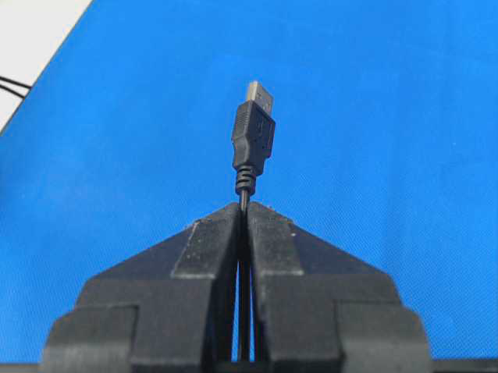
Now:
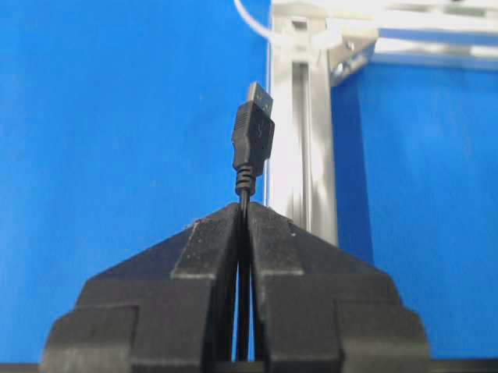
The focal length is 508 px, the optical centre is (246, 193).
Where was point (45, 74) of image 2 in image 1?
[313, 102]
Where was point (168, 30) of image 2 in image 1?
[420, 76]
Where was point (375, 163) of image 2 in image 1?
out of view
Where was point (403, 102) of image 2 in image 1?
out of view
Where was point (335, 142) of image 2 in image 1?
out of view
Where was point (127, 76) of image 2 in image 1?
[385, 113]
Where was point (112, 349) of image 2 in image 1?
on the gripper
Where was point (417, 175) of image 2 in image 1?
out of view
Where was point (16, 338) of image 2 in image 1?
hidden
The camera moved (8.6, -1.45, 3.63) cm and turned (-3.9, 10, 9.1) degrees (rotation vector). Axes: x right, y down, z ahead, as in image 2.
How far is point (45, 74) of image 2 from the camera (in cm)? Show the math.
Same point in image 1: (313, 102)
Lens distortion: small
Corrected for the turn = (313, 102) rotated by (3.9, -10, -9.1) degrees = (206, 64)
Disparity in x = 206 - 45 = 161 px
Pixels from centre = 206 - 246 = -40 px
Depth = (focal length × move right - pixels from centre × move ahead) / disparity = (508 × 8.6 - (-40) × 3.63) / 161 = (4368.8 - (-145.2)) / 161 = 4514 / 161 = 28.0 cm
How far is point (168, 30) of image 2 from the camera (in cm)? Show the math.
Same point in image 1: (420, 76)
Lens distortion: small
Corrected for the turn = (420, 76) rotated by (3.9, -10, -9.1) degrees = (306, 26)
Disparity in x = 306 - 168 = 138 px
Pixels from centre = 306 - 246 = 60 px
Depth = (focal length × move right - pixels from centre × move ahead) / disparity = (508 × 8.6 - 60 × 3.63) / 138 = (4368.8 - 217.8) / 138 = 4151 / 138 = 30.1 cm
